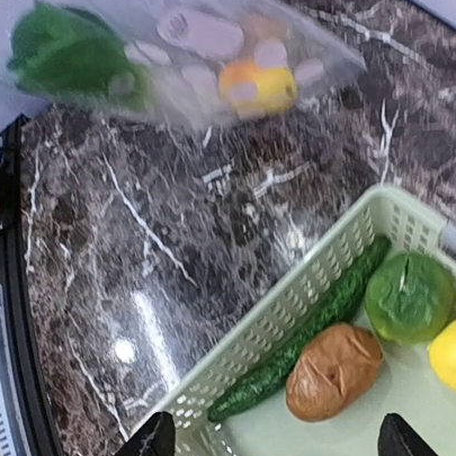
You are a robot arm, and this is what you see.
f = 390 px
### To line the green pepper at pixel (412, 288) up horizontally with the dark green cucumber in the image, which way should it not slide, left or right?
right

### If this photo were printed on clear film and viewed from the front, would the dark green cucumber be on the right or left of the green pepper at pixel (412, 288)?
left

